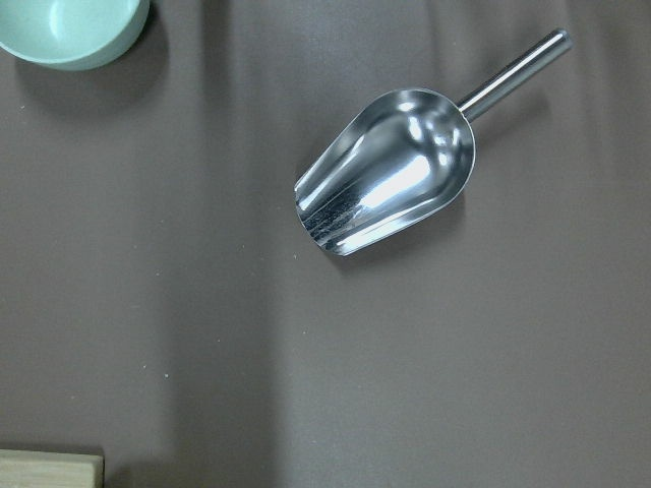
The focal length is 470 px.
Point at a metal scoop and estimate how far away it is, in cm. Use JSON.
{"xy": [401, 162], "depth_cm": 36.5}
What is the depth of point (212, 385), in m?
0.383
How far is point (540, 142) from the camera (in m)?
0.389
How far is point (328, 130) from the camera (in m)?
0.396
